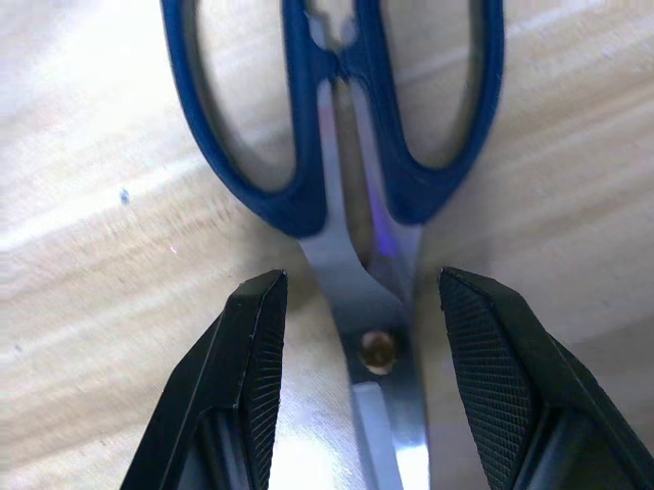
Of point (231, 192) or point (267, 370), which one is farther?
point (231, 192)

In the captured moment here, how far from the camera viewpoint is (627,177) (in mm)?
100

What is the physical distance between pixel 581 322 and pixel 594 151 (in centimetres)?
4.3

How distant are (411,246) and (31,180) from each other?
10.5 cm

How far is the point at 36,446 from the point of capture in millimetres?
114

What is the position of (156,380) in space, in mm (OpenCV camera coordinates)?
(-46, 36, 109)

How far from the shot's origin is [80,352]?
110 millimetres

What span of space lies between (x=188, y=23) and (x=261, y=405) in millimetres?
92

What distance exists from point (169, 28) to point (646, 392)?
0.491 feet

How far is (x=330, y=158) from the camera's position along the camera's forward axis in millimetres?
100

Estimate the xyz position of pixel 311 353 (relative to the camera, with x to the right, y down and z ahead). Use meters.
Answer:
(-0.004, 0.027, 0.103)

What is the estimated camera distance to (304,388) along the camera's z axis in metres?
0.103

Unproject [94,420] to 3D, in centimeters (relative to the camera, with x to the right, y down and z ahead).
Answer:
(-6.5, 4.9, 11.1)

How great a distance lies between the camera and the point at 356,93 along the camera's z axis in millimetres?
99

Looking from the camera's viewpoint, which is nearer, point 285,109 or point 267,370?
point 267,370

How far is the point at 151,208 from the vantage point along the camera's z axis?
0.352 feet

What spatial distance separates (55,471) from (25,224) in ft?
0.234

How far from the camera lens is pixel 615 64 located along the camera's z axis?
3.90 inches

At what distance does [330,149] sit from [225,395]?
0.063m

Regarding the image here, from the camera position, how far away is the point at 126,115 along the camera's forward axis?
0.107 metres
